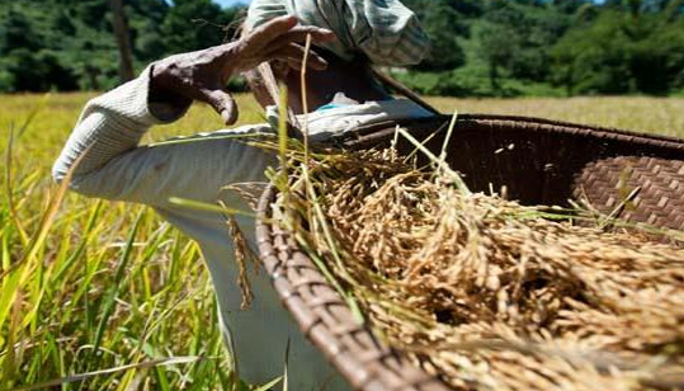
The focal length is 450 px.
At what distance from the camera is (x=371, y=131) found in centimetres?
86

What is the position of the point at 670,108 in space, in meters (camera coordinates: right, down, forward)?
(6.01, -1.61, 8.76)

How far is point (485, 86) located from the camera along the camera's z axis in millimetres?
32705

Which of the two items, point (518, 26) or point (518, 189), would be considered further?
point (518, 26)

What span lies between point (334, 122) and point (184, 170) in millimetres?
294

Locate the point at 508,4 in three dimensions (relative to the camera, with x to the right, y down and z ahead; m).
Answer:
(21.03, -24.39, 58.46)

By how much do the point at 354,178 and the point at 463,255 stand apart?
24cm

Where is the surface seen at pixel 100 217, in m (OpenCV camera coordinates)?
(-0.92, 0.09, 1.66)

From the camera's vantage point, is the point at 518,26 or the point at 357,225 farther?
the point at 518,26

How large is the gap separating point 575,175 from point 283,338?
80cm

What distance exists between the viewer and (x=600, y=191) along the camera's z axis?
3.67 ft

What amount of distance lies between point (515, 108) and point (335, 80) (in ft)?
35.5

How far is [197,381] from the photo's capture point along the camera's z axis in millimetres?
906

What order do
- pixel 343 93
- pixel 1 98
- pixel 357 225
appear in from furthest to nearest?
pixel 1 98 → pixel 343 93 → pixel 357 225

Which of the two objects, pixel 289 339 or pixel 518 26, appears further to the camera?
pixel 518 26

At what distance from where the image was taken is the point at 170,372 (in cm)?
111

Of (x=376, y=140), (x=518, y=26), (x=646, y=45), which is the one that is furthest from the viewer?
(x=518, y=26)

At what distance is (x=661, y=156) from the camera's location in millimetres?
1041

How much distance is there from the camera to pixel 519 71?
38668 mm

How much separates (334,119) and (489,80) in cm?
3889

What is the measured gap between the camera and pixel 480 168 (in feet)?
3.50

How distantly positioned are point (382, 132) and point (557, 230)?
331mm

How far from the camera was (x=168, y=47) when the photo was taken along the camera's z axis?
3051cm
